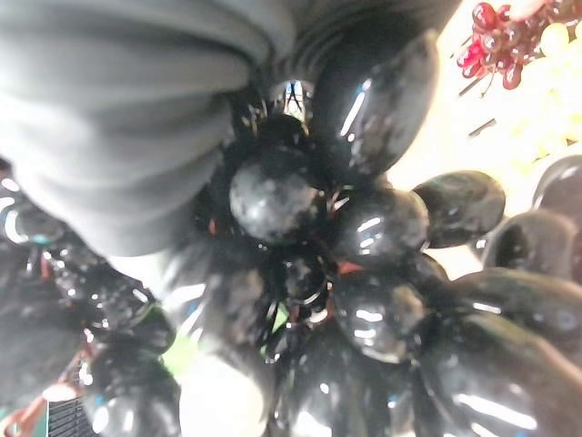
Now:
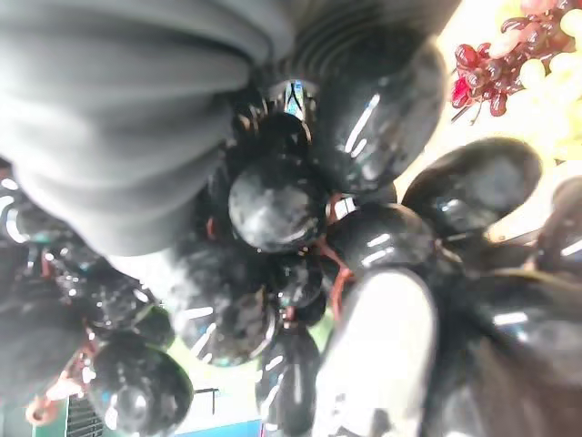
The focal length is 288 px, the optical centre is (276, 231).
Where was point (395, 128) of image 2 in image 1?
moved
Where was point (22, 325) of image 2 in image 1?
moved
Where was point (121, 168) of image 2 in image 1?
on the gripper
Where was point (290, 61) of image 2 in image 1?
on the gripper
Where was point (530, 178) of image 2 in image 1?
moved
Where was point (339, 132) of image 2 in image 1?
moved
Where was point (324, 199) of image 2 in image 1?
moved
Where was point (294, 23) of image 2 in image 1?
on the gripper
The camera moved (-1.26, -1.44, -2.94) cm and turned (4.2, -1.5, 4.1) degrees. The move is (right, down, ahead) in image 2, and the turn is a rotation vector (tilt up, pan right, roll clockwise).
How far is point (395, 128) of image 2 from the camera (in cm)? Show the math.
In image 1: it moved, so can't triangulate
Depth by eye ≈ 6.6 cm
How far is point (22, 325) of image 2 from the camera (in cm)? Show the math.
In image 1: it moved, so can't triangulate
Depth by eye ≈ 8.3 cm
